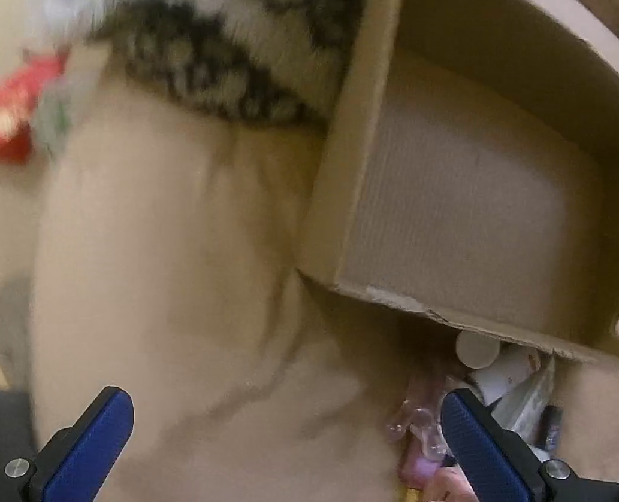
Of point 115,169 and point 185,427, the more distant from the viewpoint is point 115,169.
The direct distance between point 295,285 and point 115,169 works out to 12.9 centimetres.
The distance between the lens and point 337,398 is 18.3 centimetres.
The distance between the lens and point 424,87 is 22.1 centimetres.
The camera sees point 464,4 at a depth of 15.6 centimetres.
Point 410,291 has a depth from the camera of 21.1 centimetres.
